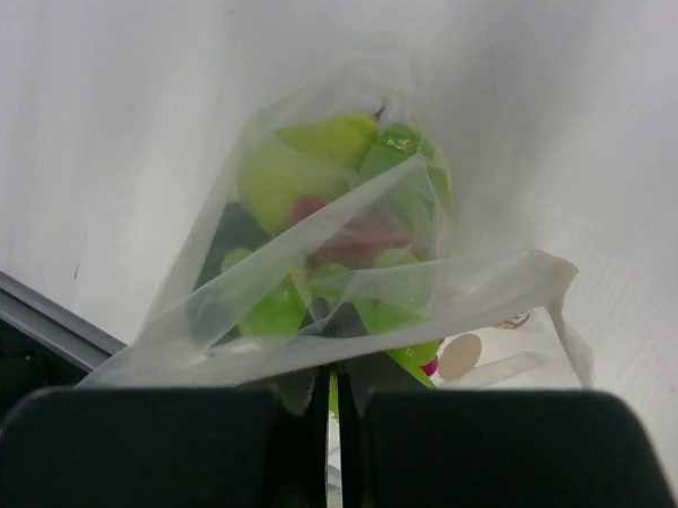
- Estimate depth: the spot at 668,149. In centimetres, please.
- 24.7 centimetres
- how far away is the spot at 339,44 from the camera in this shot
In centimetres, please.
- 29.8 centimetres
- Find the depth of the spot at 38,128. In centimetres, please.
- 40.2 centimetres
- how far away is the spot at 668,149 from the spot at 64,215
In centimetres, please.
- 46.9 centimetres
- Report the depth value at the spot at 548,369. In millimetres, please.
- 290 millimetres
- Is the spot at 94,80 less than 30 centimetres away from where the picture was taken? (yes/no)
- no
